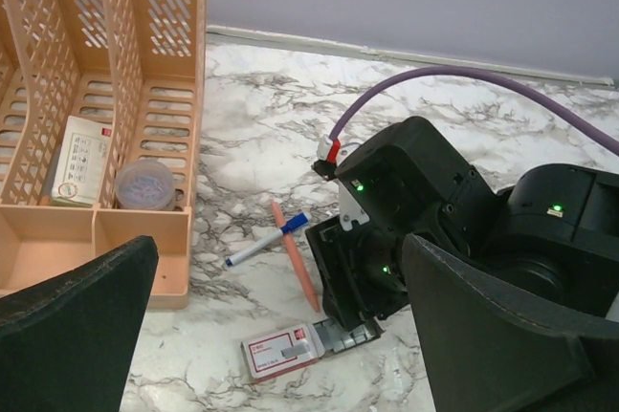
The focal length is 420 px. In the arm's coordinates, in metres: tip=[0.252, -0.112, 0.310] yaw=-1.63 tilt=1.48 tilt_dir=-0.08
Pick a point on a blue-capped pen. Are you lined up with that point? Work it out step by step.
Blue-capped pen: at (259, 247)
Going straight down, the gripper lands at: (223, 389)
Gap right in the picture ≈ 0.025 m
Gap up in the picture ≈ 0.146 m
Picture right, in the arm's axes = (cos(yaw), sin(yaw)) = (cos(-1.63), sin(-1.63)) = (-0.059, -0.998)
Picture up, in the arm's axes = (-sin(yaw), cos(yaw)) = (0.998, -0.059)
Move = gap right × picture right + gap up × picture up = 0.025 × (-0.059, -0.998) + 0.146 × (0.998, -0.059) = (0.144, -0.034) m
Goal = tip + move = (0.252, -0.112) + (0.144, -0.034) = (0.396, -0.146) m
Distance to move = √(0.144² + (-0.034)²) = 0.148 m
Lined up (within 0.02 m)? 0.148 ≥ 0.02, so no
